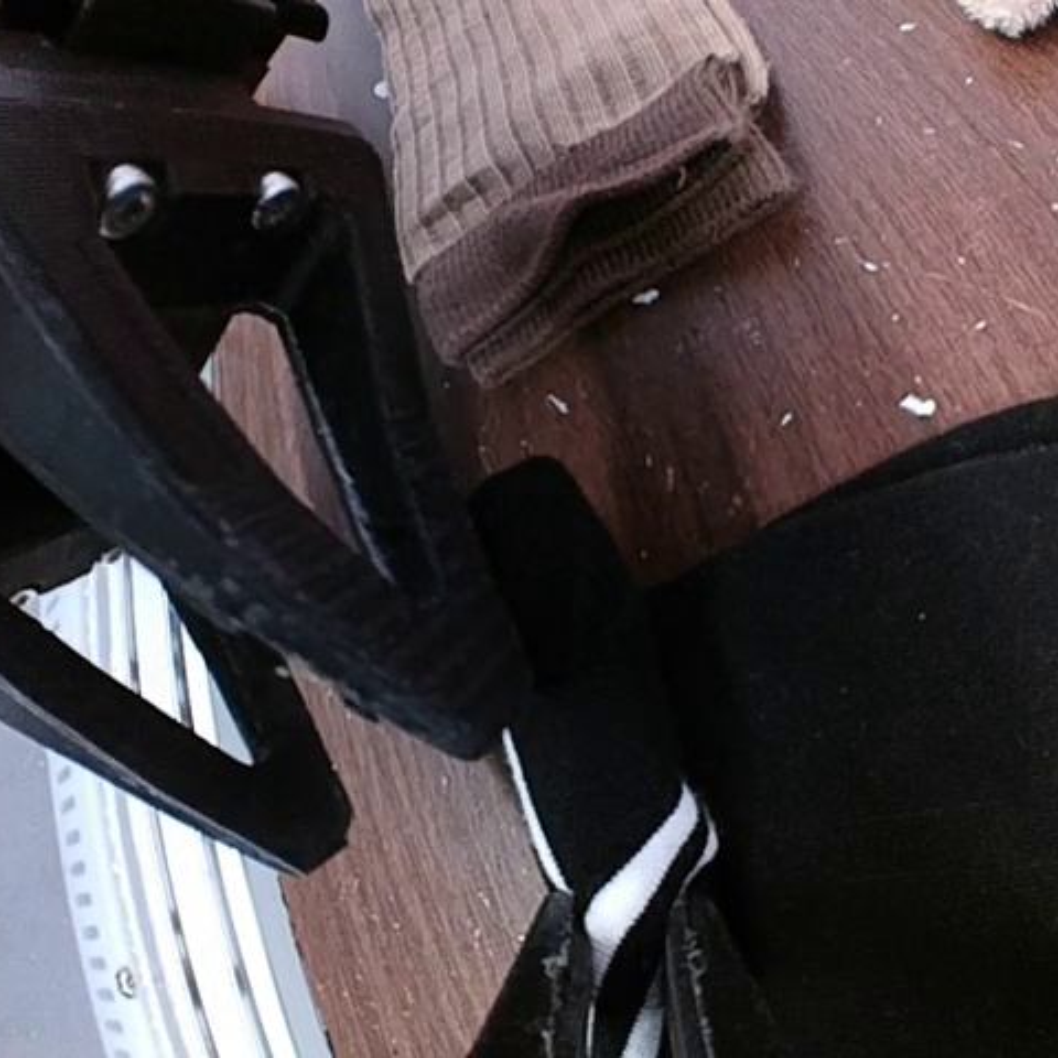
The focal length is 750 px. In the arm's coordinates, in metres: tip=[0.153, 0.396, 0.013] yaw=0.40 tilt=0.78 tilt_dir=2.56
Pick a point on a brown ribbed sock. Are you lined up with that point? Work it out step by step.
Brown ribbed sock: at (580, 148)
Spot straight below the gripper: (651, 914)
Offset right in the picture ≈ -0.009 m
Offset up in the picture ≈ 0.128 m
Picture right, in the arm's axes = (cos(yaw), sin(yaw)) = (cos(0.40), sin(0.40)) = (0.921, 0.389)
Picture up, in the arm's axes = (-sin(yaw), cos(yaw)) = (-0.389, 0.921)
Move = offset right * picture right + offset up * picture up = -0.009 * (0.921, 0.389) + 0.128 * (-0.389, 0.921) = (-0.058, 0.114) m
Target = tip + move = (0.153, 0.396) + (-0.058, 0.114) = (0.095, 0.510) m
Length of the move = sqrt((-0.058)^2 + 0.114^2) = 0.128 m
Lined up (within 0.02 m)? 0.128 >= 0.02, so no
